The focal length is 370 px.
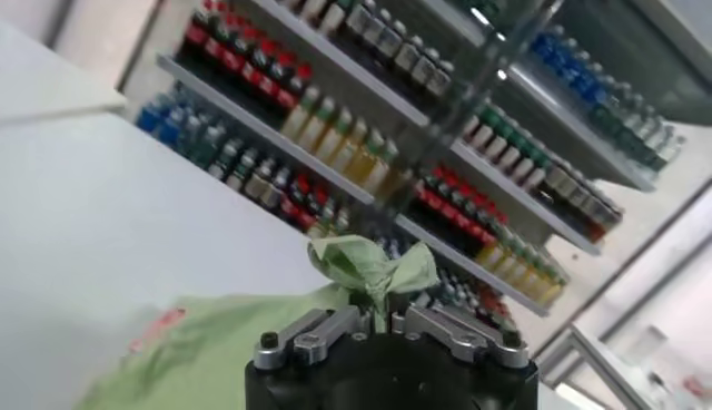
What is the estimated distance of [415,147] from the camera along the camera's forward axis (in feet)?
4.448

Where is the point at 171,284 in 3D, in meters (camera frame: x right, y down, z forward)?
(-0.172, 0.072, 0.336)

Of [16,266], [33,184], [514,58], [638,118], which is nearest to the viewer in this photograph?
[16,266]

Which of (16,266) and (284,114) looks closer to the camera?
(16,266)

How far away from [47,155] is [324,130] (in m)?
1.032

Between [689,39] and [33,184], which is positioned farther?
[689,39]

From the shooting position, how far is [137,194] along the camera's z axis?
411 millimetres

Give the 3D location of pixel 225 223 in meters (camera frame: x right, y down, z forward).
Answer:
(-0.174, 0.022, 0.477)

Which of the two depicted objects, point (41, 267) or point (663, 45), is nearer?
point (41, 267)

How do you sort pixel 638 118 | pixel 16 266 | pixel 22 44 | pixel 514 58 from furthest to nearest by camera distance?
1. pixel 638 118
2. pixel 514 58
3. pixel 22 44
4. pixel 16 266

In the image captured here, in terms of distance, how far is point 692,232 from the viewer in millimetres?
2320

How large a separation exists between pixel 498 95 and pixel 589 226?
0.707 m

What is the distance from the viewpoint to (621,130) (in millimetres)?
1483

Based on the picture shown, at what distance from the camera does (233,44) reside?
1.228m

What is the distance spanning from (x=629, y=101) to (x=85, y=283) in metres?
1.826

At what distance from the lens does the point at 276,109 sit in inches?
52.08

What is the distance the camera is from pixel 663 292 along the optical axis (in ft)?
8.092

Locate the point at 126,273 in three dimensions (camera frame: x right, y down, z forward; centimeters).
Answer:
(-20.1, 5.8, 31.4)

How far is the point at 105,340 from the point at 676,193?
1.985m

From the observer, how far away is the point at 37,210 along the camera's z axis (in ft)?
1.016

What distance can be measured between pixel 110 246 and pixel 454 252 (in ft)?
4.413

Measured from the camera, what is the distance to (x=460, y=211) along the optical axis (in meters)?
1.503

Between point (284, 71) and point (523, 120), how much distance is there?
108.2cm
